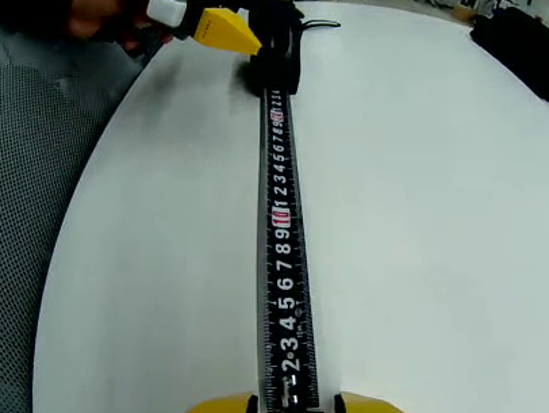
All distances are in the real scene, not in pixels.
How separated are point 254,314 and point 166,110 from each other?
21.8cm

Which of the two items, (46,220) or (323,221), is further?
(46,220)

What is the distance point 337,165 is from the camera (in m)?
0.196

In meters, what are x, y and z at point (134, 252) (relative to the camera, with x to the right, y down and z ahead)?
(-0.090, 0.026, 0.168)

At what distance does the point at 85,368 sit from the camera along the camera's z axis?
12.4 cm

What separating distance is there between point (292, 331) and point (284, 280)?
0.084 feet

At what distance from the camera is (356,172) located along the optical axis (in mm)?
192

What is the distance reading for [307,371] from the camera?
4.35 inches

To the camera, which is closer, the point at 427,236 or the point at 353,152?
the point at 427,236

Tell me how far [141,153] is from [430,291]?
23.8cm

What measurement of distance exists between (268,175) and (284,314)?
0.292 ft

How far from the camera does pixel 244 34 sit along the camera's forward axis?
17.8cm

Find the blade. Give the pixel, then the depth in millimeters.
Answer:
(287, 241), 152 millimeters

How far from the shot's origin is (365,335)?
0.420 ft

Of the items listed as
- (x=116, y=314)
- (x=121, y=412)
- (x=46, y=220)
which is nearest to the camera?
(x=121, y=412)

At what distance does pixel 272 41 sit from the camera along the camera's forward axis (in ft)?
0.713

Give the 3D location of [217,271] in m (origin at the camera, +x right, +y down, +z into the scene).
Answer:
(-0.032, 0.036, 0.155)

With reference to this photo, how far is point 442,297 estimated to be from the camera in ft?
0.444
